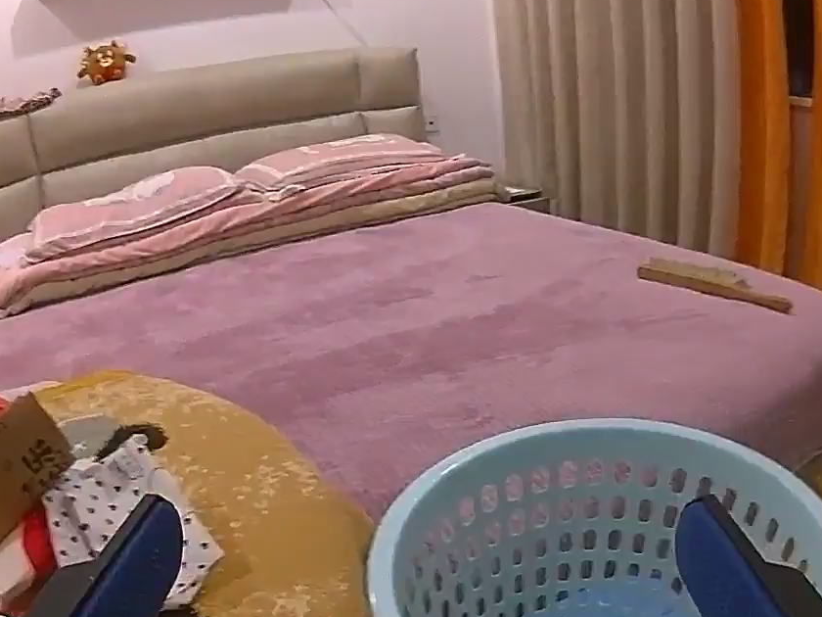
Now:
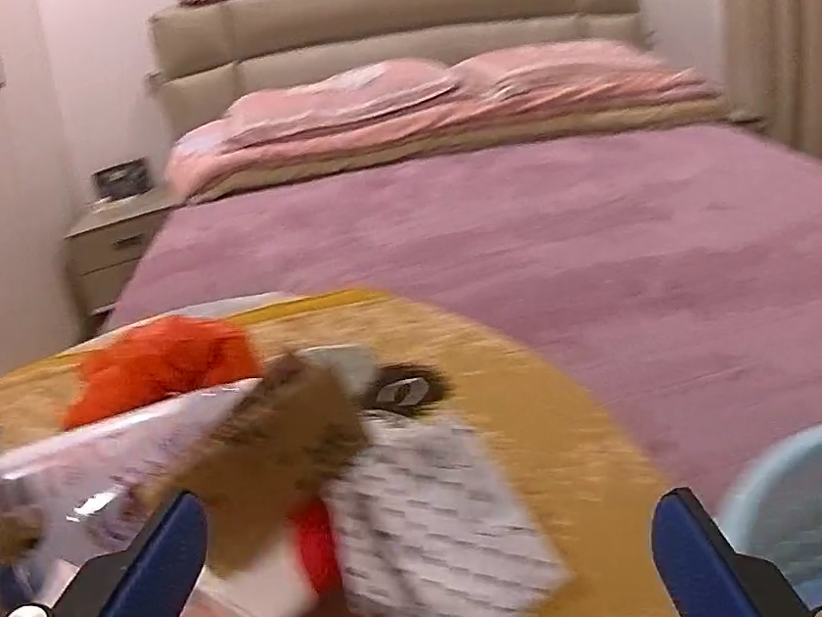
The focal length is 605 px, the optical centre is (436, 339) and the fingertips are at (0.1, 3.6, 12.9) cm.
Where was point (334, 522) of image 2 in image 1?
[50, 518]
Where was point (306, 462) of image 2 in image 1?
[25, 470]
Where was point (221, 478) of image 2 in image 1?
out of view
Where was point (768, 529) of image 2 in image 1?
[450, 529]
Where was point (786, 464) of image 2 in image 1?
[452, 471]
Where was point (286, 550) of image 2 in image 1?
[17, 540]
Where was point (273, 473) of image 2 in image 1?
[1, 477]
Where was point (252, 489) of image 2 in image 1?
out of view
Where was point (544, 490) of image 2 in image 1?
[225, 503]
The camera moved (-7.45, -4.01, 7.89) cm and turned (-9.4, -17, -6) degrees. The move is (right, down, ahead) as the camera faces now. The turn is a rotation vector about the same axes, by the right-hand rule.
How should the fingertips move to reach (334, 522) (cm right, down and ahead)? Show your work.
Match in image 1: (50, 518)
Lens distortion: too large to triangulate
Estimated depth ≈ 21.3 cm
Right of the camera ≈ -3.8 cm
Down from the camera ≈ 6.7 cm
Offset = (right, down, depth) − fingertips = (-3.8, 6.7, 21.3) − (0.1, 3.6, 12.9) = (-3.9, 3.1, 8.4) cm
Between the fingers? no
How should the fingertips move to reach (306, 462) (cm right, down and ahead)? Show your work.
Match in image 1: (25, 470)
Lens distortion: too large to triangulate
Estimated depth ≈ 20.1 cm
Right of the camera ≈ -4.5 cm
Down from the camera ≈ 4.2 cm
Offset = (right, down, depth) − fingertips = (-4.5, 4.2, 20.1) − (0.1, 3.6, 12.9) = (-4.6, 0.6, 7.2) cm
Between the fingers? no
